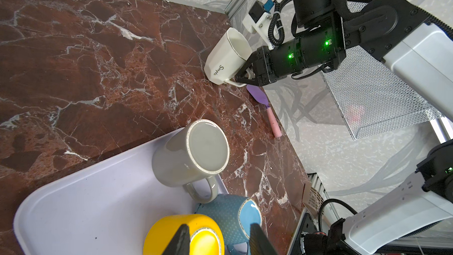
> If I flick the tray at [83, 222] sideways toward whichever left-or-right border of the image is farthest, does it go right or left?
Right.
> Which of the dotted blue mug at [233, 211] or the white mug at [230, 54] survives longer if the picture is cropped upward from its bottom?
The white mug.
